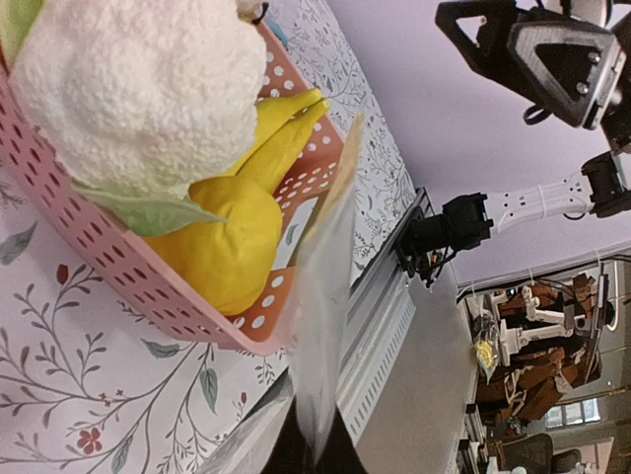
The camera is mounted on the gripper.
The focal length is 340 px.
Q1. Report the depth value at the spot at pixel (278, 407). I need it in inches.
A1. 10.0 in.

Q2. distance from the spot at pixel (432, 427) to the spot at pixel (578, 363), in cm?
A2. 408.6 cm.

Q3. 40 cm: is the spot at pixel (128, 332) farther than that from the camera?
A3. No.

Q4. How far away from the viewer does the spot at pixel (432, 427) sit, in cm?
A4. 49.5 cm.

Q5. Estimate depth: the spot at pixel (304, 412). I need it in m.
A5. 0.077 m.

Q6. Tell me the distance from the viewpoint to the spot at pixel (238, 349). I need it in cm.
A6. 15.9 cm.

